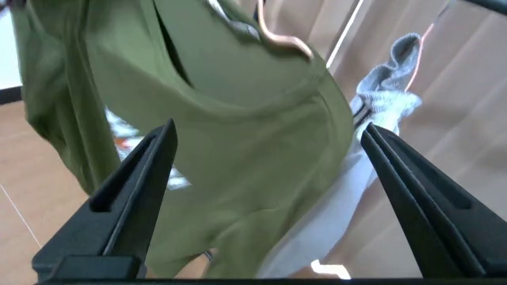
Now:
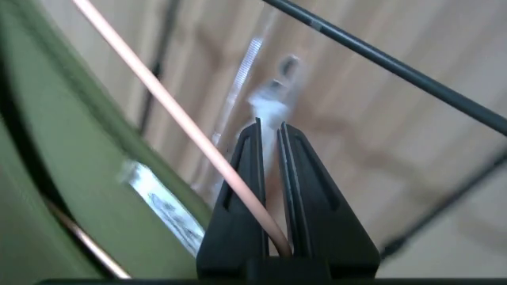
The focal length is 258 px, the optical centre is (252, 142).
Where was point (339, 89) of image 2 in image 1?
[460, 73]
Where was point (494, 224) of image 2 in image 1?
out of view
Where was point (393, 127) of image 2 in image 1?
out of view
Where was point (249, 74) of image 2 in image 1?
[342, 61]
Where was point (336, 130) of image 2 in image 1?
[450, 123]
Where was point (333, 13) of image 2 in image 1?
out of view
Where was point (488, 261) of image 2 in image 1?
out of view
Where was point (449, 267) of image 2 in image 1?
out of view
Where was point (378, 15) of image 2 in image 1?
out of view
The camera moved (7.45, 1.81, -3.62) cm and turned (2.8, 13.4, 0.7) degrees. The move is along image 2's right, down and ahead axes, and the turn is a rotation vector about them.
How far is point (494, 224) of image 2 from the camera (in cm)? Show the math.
In image 1: out of view, so can't triangulate
Depth by eye: about 67.7 cm
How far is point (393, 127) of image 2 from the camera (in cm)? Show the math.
In image 1: out of view, so can't triangulate
Depth by eye: about 65.9 cm
